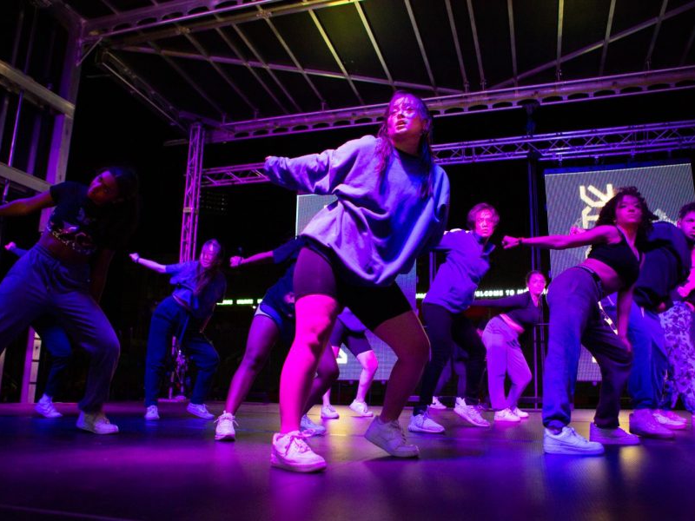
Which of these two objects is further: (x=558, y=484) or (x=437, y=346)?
(x=437, y=346)

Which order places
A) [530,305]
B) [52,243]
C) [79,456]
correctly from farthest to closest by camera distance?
[530,305] → [52,243] → [79,456]

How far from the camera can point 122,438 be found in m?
2.85

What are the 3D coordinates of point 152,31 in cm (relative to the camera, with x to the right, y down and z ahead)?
(-261, -306, 733)

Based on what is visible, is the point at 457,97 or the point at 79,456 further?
the point at 457,97

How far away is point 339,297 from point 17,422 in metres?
2.86

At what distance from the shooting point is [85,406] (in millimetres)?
3114

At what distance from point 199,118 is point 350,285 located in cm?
812

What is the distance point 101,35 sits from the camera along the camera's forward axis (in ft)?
23.2

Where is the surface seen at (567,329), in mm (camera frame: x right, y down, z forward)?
(1091, 343, 2769)

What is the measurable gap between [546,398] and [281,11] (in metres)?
5.80

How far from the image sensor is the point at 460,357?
7.25 metres

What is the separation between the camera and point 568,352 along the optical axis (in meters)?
2.75

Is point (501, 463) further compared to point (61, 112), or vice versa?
point (61, 112)

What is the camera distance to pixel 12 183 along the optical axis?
626cm

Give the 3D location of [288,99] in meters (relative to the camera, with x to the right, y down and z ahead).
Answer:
(-0.94, -2.58, 8.82)

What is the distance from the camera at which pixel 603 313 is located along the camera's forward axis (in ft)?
10.6

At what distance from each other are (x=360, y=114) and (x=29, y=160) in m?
4.77

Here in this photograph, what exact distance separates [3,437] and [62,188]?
133 cm

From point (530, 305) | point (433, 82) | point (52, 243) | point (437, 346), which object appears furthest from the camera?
point (433, 82)

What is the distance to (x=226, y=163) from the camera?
10.9m

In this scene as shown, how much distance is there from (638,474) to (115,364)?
2.60 metres

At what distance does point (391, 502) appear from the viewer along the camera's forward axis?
1430 millimetres
